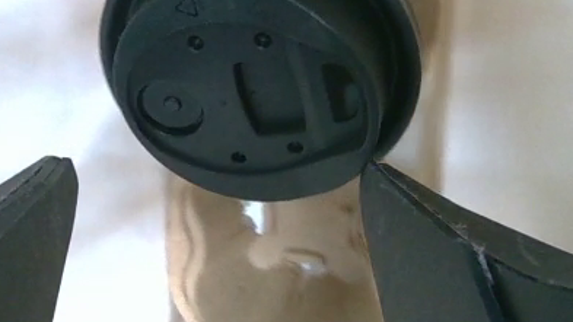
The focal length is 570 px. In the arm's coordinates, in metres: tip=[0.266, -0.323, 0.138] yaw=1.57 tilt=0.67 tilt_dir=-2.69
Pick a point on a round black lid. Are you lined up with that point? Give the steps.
Round black lid: pixel (260, 41)
Going straight down, the gripper lands at: (227, 161)
Gap right in the image ≈ 0.010 m
Gap up in the image ≈ 0.035 m
Image right, in the arm's axes = (cos(yaw), sin(yaw)) = (cos(1.57), sin(1.57)) = (0.001, 1.000)
Image up, in the arm's axes = (-sin(yaw), cos(yaw)) = (-1.000, 0.001)
Move = gap right × image right + gap up × image up = 0.010 × (0.001, 1.000) + 0.035 × (-1.000, 0.001) = (-0.035, 0.010) m
Target = tip + move = (0.266, -0.323) + (-0.035, 0.010) = (0.231, -0.313) m
Length of the move = √((-0.035)² + 0.010²) = 0.036 m
Lined up (within 0.02 m)? 0.036 ≥ 0.02, so no
